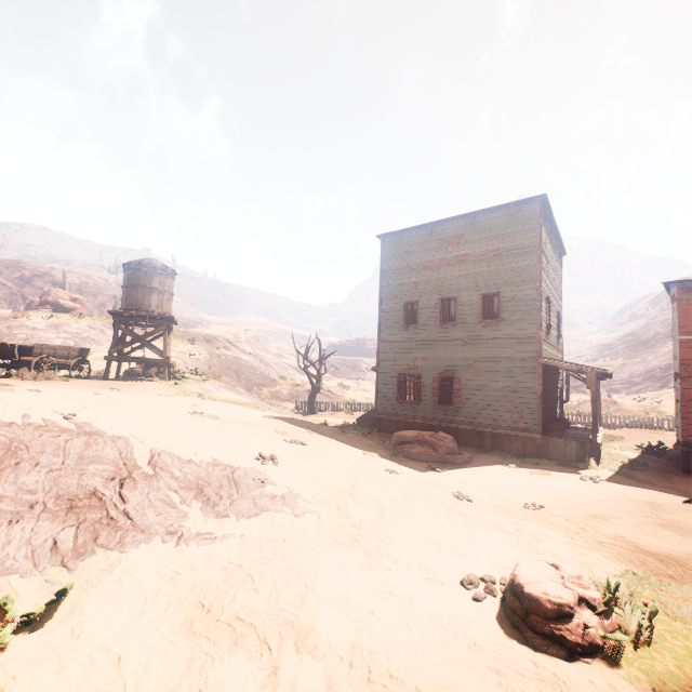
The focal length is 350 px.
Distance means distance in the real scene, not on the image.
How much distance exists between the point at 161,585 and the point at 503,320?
15025mm

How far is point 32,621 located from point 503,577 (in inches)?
250

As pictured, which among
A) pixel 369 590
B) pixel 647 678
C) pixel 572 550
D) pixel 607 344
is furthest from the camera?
pixel 607 344

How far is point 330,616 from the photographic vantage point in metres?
4.47

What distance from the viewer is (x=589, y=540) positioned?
279 inches

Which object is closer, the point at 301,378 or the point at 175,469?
the point at 175,469

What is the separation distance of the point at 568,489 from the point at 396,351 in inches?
394

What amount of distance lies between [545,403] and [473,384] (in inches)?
122

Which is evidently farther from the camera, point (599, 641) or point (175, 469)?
point (175, 469)

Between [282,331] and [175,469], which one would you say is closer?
[175,469]

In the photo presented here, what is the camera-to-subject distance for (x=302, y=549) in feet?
20.0

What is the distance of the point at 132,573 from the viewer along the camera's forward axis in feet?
16.7

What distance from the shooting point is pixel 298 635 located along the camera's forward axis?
412 cm

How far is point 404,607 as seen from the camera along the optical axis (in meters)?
4.70

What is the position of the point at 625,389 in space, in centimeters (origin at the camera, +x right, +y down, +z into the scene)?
(3883, 608, 4806)

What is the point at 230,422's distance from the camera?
1289 centimetres

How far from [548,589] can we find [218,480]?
5964mm

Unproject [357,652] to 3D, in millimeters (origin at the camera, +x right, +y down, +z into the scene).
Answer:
(128, 3449, 3893)

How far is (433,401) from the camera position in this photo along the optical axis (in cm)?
1708

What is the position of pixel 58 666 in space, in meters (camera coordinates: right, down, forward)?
(-2.95, 3.30, 3.56)

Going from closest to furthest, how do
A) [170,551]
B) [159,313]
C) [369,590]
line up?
1. [369,590]
2. [170,551]
3. [159,313]

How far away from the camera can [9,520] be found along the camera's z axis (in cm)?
515

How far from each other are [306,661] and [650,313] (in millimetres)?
88710
